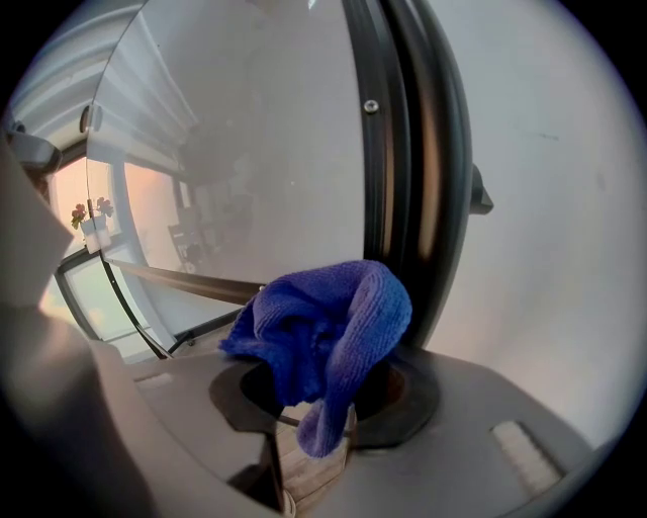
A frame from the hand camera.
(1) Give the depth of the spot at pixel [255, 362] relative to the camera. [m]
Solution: about 0.065 meters
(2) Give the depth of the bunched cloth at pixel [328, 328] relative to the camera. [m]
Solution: about 0.081 meters
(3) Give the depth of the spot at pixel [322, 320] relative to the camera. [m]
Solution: about 0.083 meters
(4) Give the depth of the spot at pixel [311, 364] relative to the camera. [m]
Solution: about 0.076 meters
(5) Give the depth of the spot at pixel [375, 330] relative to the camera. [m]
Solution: about 0.067 meters
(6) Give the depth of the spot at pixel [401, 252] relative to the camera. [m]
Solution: about 0.082 meters
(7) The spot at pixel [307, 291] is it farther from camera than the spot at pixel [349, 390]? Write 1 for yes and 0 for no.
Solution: 1
